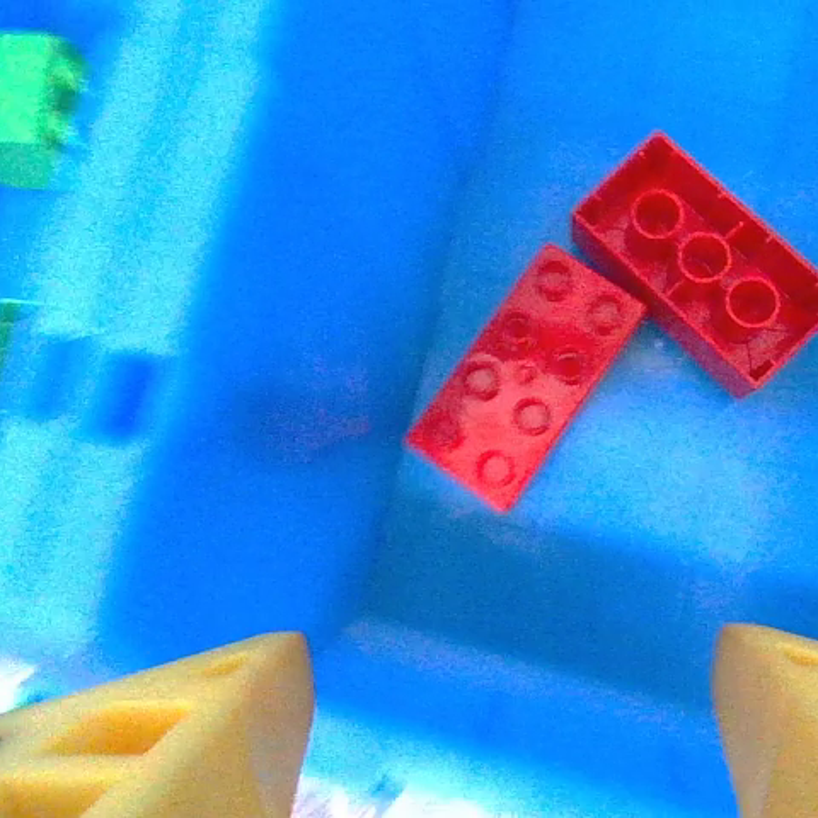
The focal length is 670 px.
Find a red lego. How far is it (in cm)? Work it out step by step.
Position in the image: (721, 282)
Edge pixels: (610, 175), (795, 352)
Span in pixels = sqrt((795 - 610)**2 + (352 - 175)**2) = 256 px
Actual span ~ 6.4 cm
Depth = focal length * actual span / span in pixels = 670 * 6.4 / 256 = 16.8 cm
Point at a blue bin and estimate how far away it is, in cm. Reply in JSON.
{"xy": [312, 188], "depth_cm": 10.5}
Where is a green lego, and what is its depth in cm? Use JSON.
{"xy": [21, 77], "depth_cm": 17.8}
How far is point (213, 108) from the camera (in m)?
0.085
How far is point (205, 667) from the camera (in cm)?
7.9
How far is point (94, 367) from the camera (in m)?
0.082
